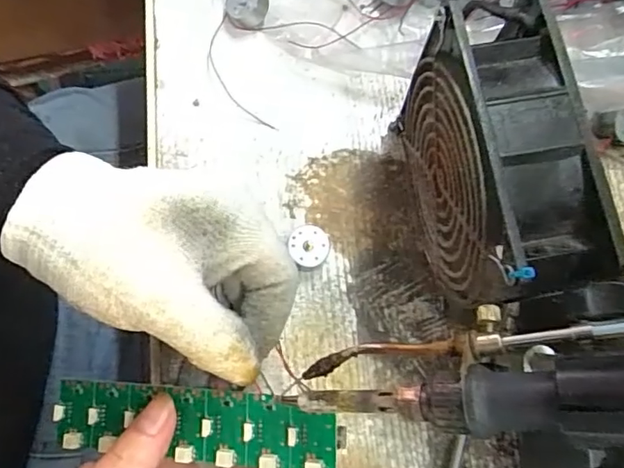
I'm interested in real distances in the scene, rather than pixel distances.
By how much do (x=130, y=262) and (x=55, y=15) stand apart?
541mm

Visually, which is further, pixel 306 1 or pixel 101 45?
pixel 101 45

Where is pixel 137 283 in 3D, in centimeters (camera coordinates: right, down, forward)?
(-6.5, 1.9, 19.8)

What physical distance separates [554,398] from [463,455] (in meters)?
0.145

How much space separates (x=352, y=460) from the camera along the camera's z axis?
0.283 m

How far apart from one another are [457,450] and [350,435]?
5.7cm

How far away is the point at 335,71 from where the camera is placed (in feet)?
1.075

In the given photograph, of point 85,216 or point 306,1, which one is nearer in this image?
point 85,216

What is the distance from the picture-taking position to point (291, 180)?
315 millimetres

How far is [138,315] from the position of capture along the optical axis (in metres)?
0.200

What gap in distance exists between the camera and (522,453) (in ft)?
0.945

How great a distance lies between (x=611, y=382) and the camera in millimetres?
150

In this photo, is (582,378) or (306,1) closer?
(582,378)

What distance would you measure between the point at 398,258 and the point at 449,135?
97 millimetres

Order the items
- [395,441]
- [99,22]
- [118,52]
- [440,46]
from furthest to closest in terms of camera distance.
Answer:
[118,52]
[99,22]
[395,441]
[440,46]

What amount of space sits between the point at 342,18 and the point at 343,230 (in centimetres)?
14.0

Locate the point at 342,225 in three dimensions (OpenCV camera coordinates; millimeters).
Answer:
(18, -5, 310)

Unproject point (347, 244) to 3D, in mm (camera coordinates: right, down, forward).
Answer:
(20, 6, 309)

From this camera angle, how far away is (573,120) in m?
0.196

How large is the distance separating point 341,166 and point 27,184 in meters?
0.171

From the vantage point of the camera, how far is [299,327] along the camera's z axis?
0.298 meters

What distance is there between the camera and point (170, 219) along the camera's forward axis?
20.7 cm

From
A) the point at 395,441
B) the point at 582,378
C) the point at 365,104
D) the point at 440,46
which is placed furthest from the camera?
the point at 365,104
